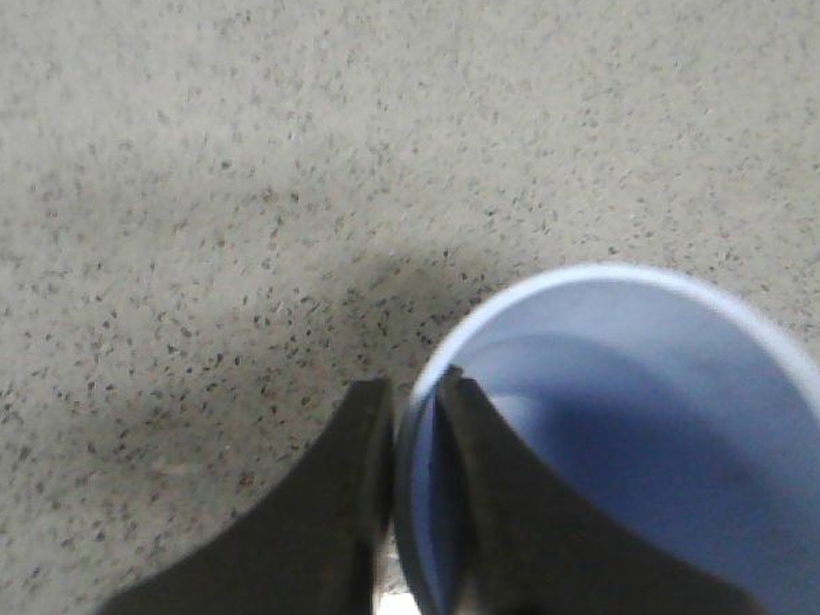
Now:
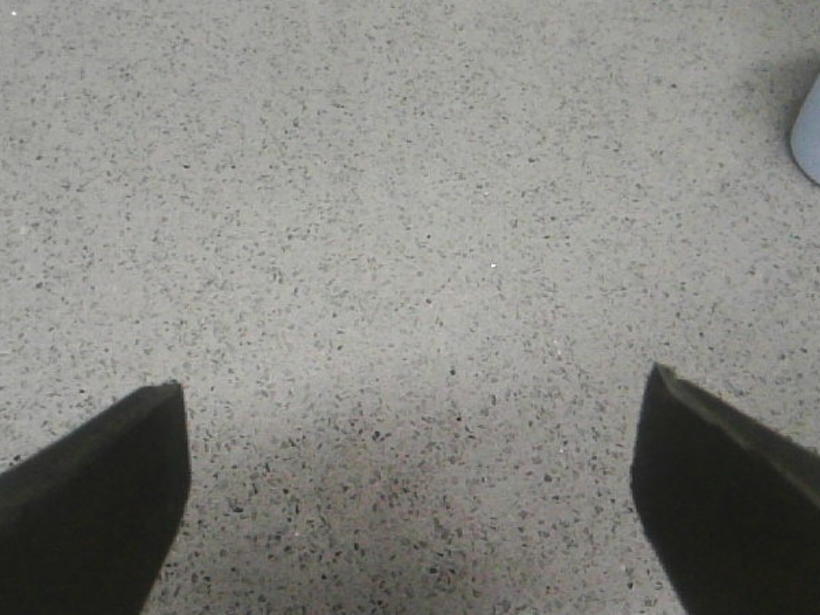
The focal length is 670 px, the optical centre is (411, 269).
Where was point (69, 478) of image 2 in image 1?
on the gripper
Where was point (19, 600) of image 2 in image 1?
on the gripper
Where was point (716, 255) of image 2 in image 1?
out of view
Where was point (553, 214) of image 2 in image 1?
out of view
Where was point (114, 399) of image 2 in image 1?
out of view
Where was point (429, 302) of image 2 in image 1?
out of view
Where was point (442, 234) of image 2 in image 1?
out of view
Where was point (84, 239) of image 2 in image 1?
out of view
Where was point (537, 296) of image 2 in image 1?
out of view
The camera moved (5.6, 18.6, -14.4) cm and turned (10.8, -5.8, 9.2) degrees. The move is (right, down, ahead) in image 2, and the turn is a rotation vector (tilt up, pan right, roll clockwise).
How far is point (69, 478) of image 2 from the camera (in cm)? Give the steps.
Same point in image 1: it moves with the camera, so can't triangulate
Estimated depth ≈ 7.5 cm
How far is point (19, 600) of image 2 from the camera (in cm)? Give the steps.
Same point in image 1: it moves with the camera, so can't triangulate
Estimated depth ≈ 6.7 cm
